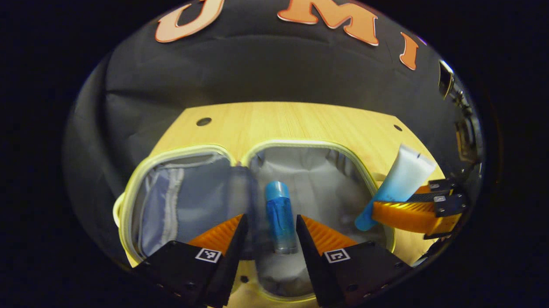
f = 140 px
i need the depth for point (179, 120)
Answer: 48.3 cm.
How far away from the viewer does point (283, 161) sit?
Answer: 30.3 cm.
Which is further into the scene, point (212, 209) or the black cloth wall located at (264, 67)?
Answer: The black cloth wall located at (264, 67).
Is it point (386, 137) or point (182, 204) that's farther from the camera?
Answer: Point (386, 137).
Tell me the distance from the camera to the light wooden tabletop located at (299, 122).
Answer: 46.9 cm.
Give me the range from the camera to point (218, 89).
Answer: 44.4 cm.
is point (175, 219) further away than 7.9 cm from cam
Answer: Yep.
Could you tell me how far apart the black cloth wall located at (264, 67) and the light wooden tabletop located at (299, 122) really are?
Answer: 25.0 cm.
